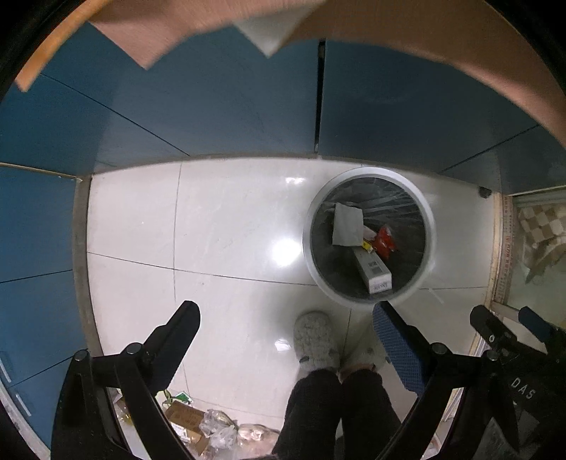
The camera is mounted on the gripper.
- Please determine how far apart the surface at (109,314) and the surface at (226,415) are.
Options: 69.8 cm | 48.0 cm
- 69.8 cm
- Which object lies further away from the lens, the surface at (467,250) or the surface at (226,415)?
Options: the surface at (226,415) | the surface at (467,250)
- the surface at (226,415)
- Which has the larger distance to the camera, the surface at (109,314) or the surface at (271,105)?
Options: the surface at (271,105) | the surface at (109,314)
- the surface at (109,314)
